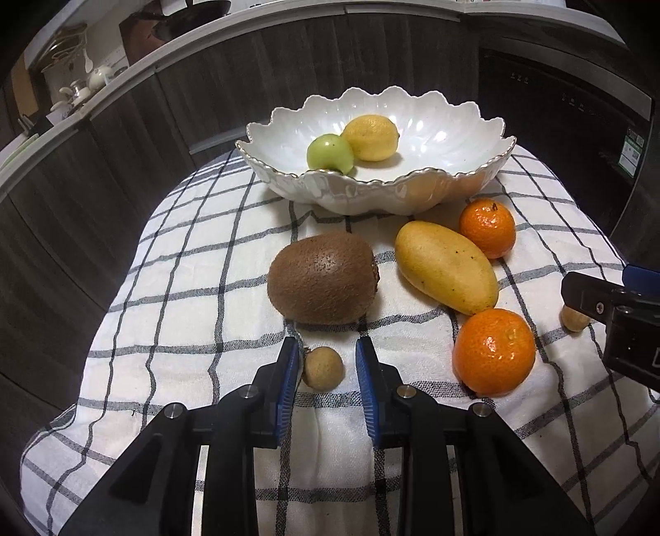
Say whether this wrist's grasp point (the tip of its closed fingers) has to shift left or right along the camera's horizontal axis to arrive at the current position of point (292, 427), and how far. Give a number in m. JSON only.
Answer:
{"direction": "left", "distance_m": 0.019}

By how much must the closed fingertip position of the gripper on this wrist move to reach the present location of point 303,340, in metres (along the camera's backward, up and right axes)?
(-0.019, -0.001, -0.014)

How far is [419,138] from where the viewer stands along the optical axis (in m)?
0.28

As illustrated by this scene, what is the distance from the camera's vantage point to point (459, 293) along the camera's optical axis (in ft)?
0.42

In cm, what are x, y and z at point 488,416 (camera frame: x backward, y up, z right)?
(-6.1, -4.4, 5.2)

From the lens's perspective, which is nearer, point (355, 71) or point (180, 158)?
point (355, 71)

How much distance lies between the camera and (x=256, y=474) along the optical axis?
103mm

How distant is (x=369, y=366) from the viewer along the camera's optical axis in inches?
3.79

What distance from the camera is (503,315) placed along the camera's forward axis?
10.5 cm

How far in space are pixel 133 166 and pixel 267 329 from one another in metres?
0.99

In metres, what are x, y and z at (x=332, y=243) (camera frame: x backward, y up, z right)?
(-0.134, 0.020, 0.003)

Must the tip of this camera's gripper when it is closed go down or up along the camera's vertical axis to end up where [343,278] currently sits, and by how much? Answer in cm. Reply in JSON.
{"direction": "up", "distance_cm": 3.6}

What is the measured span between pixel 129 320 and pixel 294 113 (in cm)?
32.2

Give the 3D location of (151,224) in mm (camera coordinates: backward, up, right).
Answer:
(-289, 79, -248)

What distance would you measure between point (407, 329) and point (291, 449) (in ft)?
0.32

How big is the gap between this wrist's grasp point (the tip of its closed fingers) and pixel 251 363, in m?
0.05

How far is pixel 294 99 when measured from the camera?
625 mm

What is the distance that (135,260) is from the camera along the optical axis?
0.24m

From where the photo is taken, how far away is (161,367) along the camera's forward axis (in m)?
0.15

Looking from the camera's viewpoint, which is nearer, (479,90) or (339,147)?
(339,147)

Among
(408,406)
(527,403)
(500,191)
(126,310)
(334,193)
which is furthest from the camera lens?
(500,191)

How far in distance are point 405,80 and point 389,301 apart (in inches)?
30.82

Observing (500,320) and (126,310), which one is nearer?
(500,320)

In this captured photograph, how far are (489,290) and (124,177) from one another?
1149mm

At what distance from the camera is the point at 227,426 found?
2.40 inches

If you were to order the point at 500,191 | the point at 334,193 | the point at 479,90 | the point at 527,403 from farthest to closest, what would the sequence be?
the point at 479,90
the point at 500,191
the point at 334,193
the point at 527,403

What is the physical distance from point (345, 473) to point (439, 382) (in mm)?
67
